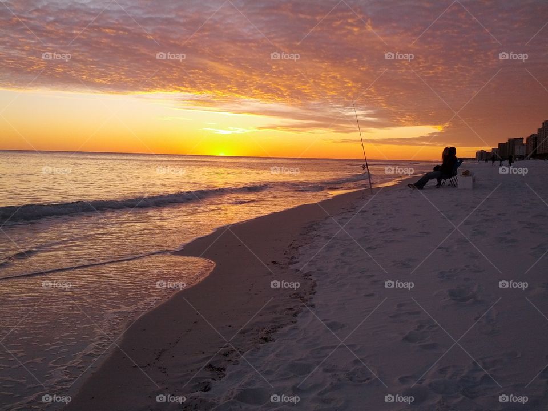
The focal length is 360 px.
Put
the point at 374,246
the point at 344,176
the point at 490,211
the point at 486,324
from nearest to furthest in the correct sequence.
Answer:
the point at 486,324 < the point at 374,246 < the point at 490,211 < the point at 344,176

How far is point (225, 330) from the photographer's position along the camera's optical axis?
434cm

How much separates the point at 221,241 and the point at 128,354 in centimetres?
564

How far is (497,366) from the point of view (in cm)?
307

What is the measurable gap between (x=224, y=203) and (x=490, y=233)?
526 inches

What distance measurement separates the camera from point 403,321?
160 inches

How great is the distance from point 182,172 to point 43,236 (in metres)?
38.4

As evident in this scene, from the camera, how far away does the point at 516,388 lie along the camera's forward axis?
278cm

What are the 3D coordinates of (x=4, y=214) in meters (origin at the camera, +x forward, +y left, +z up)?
(12.95, 9.57, -0.31)

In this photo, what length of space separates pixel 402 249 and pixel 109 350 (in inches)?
203

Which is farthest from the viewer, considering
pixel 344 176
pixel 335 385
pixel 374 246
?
pixel 344 176

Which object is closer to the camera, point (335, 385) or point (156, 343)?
point (335, 385)

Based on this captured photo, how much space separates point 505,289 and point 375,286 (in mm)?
1584

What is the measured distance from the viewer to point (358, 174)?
47.3 m

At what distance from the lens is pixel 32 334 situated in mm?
4367

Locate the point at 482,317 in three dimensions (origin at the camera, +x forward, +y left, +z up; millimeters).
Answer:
(3957, -2257, -1211)

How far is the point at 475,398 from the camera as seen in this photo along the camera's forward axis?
2719mm

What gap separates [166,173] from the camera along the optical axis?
44.9 m

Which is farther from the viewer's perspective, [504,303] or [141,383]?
[504,303]

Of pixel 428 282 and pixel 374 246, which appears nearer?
pixel 428 282

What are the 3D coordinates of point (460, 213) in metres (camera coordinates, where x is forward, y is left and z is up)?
(9.70, -4.97, -0.22)

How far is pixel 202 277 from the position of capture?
6.54 m

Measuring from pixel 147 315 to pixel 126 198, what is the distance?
49.4ft
